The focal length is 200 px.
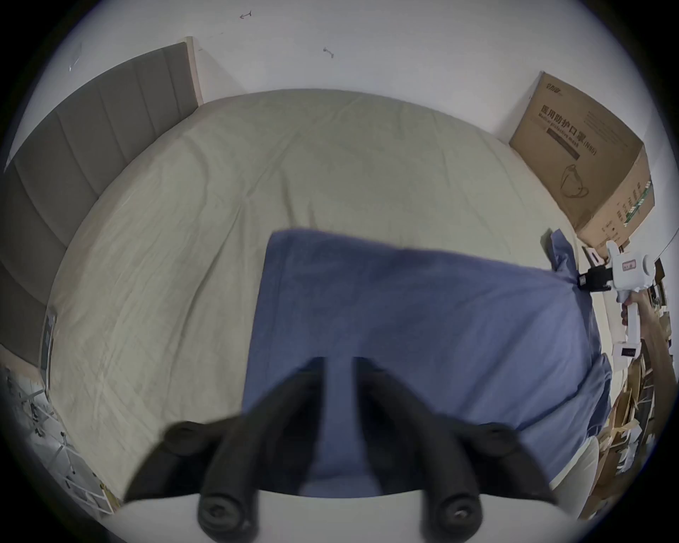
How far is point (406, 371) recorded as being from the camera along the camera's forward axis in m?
0.147

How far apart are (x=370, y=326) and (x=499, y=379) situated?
0.155 m

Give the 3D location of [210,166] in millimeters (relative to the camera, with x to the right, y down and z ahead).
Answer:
(-216, -178, 261)

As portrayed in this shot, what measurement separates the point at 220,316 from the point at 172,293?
2.63 inches

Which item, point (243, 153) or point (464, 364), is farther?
point (243, 153)

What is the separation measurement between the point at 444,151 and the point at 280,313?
1.501 feet

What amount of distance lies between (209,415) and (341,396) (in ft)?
0.368

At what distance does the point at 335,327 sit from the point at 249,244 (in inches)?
4.73

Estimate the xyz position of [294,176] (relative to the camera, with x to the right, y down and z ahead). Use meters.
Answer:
(-0.062, -0.130, 0.250)

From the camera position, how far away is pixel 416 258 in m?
0.201

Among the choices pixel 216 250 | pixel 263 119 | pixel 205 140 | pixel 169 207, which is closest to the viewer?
pixel 216 250

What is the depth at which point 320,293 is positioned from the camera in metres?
0.174

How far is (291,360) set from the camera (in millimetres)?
146

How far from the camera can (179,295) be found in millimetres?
159

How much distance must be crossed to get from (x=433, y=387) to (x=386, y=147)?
1.228 ft

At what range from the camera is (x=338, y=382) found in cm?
14.0

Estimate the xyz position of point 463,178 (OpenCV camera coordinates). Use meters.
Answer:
(0.233, -0.178, 0.306)

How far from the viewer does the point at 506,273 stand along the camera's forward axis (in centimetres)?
20.8

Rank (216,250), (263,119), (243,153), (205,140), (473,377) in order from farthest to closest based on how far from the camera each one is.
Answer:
(263,119) > (205,140) > (243,153) > (216,250) > (473,377)

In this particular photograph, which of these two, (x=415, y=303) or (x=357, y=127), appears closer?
(x=415, y=303)

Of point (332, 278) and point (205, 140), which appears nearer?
point (332, 278)

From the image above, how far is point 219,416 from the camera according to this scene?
11.5 cm

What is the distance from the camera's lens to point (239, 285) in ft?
0.562
